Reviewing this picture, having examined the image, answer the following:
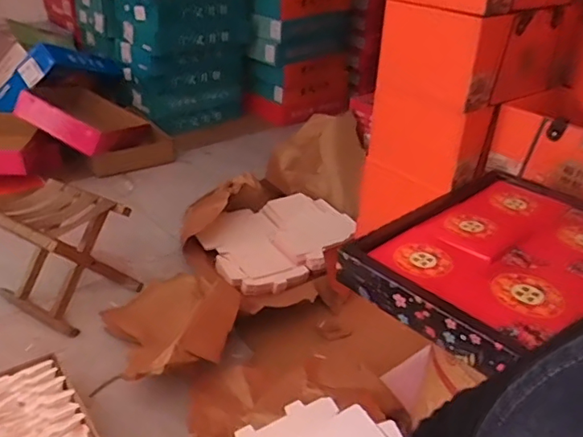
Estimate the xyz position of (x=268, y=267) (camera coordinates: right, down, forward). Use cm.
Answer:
(-6.5, 13.7, 150.5)

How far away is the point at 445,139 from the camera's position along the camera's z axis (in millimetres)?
1135

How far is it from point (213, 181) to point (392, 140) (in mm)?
1131

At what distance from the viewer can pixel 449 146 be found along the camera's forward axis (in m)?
1.147

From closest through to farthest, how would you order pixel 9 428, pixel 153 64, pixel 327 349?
pixel 9 428
pixel 327 349
pixel 153 64

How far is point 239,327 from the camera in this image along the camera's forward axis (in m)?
1.316

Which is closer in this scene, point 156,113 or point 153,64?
point 153,64

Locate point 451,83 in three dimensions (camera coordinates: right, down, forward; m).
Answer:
(0.307, -0.260, 1.057)

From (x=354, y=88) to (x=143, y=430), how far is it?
2.148 metres

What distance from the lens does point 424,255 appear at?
0.776 metres

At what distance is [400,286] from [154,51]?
184.4 centimetres

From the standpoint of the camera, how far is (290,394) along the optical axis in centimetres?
105.3

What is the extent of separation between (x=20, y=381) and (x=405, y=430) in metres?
0.735

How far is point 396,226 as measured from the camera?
2.791 feet

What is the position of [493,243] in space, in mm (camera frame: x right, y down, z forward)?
(293, 37, 803)

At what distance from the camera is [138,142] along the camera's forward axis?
2093 millimetres

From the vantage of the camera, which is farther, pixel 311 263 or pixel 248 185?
pixel 248 185

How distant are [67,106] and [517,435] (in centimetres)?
253.4

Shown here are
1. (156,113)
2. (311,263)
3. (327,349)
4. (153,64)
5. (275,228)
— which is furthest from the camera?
(156,113)

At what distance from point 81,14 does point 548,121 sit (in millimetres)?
2245

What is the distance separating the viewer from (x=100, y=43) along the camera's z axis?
252.8 cm

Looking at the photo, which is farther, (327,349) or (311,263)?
(311,263)

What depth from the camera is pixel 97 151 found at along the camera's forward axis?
1.988 metres
